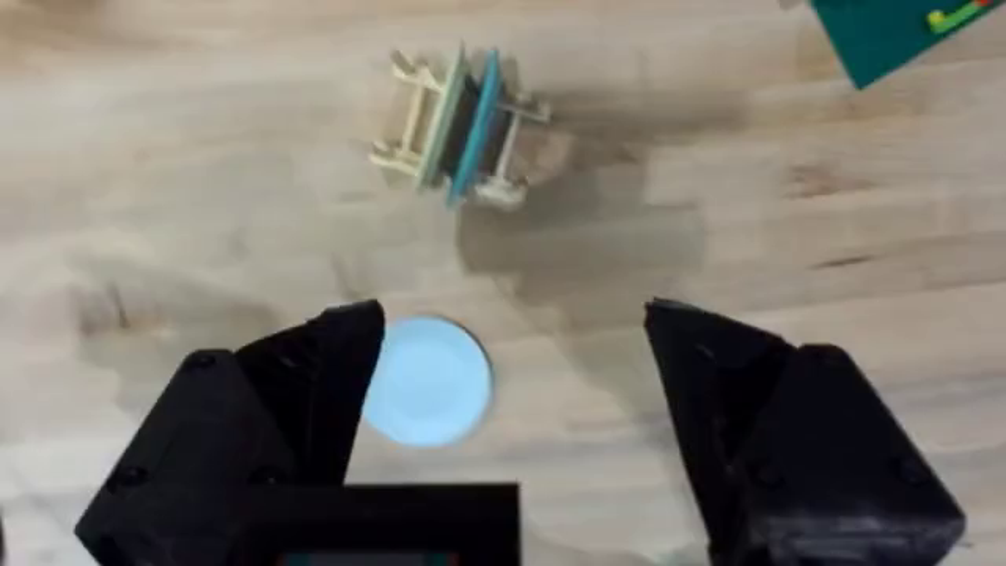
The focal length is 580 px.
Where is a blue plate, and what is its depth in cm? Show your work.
Pixel: (431, 382)
Endpoints: (413, 445), (450, 323)
Size in the image = √((450 - 413)² + (445 - 323)²) = 127 px
Real size ≈ 11.2 cm
Distance = focal length · real size / size in the image = 580 · 11.2 / 127 = 51.1 cm
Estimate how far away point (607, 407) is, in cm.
49.5
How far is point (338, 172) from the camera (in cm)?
46.9
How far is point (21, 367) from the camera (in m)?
0.495
